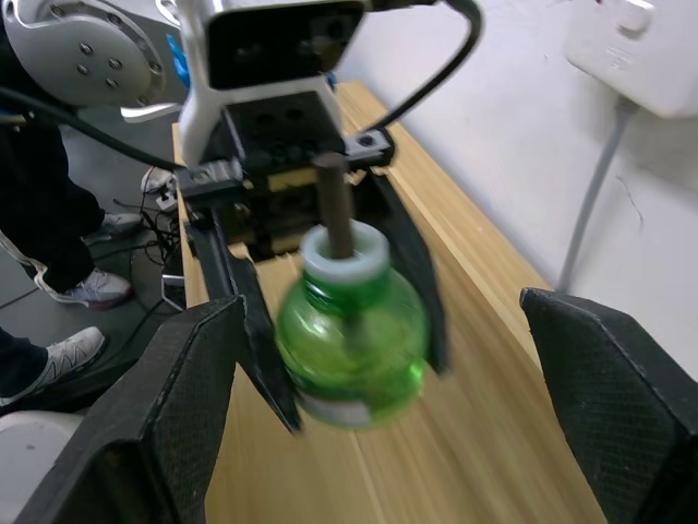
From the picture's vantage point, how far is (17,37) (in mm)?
186

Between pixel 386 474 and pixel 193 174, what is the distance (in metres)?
0.210

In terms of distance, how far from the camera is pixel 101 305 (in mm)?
1177

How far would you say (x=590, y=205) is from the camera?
0.281 m

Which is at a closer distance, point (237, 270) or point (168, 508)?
point (168, 508)

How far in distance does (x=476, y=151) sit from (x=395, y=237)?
0.290 metres

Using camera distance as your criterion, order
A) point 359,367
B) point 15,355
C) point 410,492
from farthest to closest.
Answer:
point 15,355
point 410,492
point 359,367

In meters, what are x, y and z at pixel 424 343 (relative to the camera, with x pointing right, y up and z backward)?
(0.020, -0.022, -0.116)

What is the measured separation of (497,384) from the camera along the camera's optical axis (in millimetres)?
292

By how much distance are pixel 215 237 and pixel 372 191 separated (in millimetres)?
60

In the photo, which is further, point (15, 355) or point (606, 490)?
point (15, 355)

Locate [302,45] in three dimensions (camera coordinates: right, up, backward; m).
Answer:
(-0.014, 0.065, -0.126)

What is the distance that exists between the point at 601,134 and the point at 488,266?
143 millimetres

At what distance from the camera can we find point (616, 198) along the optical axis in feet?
0.854

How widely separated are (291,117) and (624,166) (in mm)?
208

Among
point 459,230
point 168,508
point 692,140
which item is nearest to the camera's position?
point 168,508

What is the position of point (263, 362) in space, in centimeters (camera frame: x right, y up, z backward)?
(-2.4, -2.8, -11.7)

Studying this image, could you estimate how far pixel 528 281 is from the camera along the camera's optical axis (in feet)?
1.163

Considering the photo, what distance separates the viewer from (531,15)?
28.4 cm

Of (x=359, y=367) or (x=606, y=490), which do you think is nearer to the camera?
(x=606, y=490)

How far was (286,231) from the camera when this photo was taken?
0.541ft

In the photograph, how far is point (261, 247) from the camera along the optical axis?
0.167 metres

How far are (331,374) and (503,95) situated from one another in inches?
12.11
